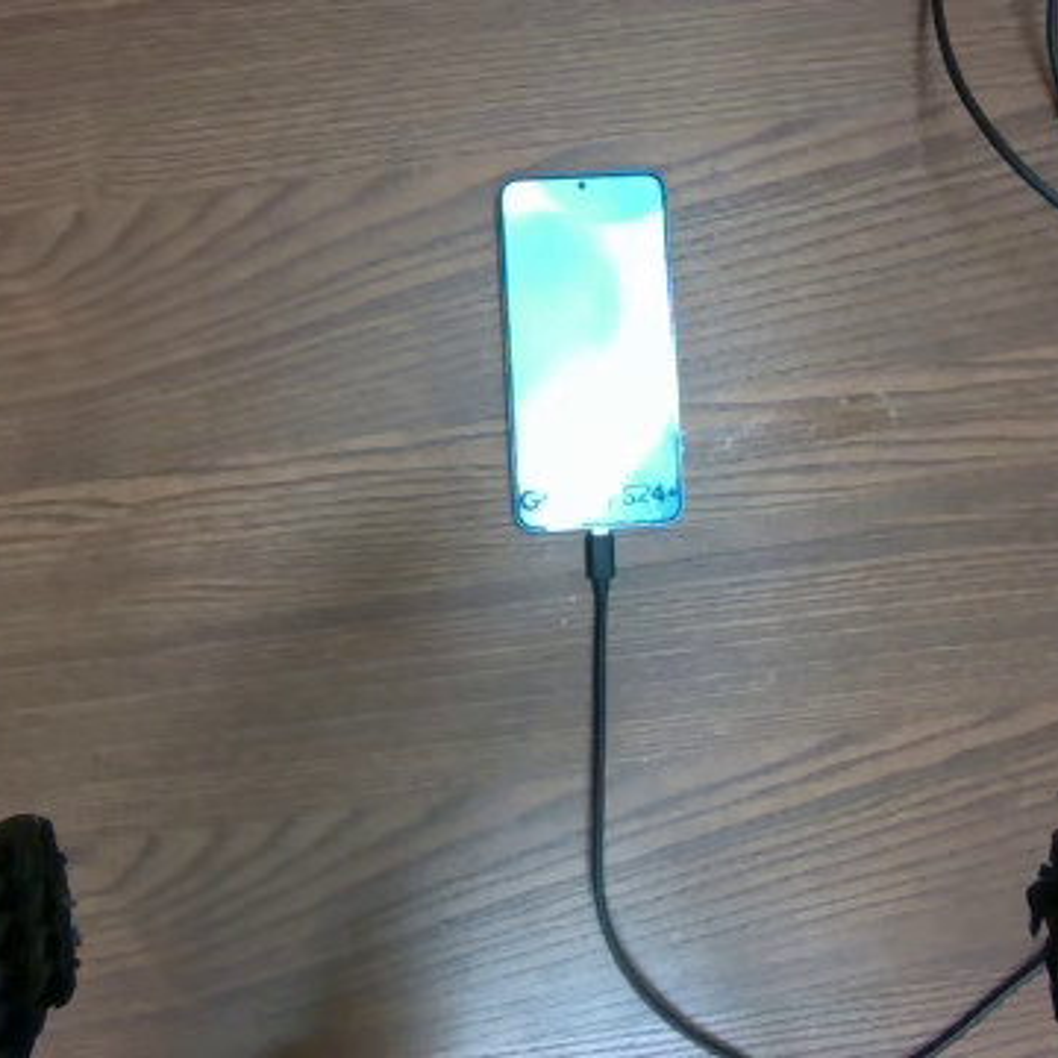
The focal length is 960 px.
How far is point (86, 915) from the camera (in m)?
0.429
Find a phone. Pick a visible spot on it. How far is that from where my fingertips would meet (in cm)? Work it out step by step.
Where the fingertips would meet: at (518, 870), depth ≈ 9.5 cm
Phone: at (589, 351), depth ≈ 42.6 cm
Ahead = object depth - fingertip depth = 42.6 - 9.5 = 33.1 cm
Right of the fingertips ≈ 2.8 cm
Down from the fingertips ≈ -11.4 cm
Total distance = √(ahead² + right² + down²) = √(33.1² + 2.8² + (-11.4)²) = 35.1 cm
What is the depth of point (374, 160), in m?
0.429
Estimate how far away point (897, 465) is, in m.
0.439
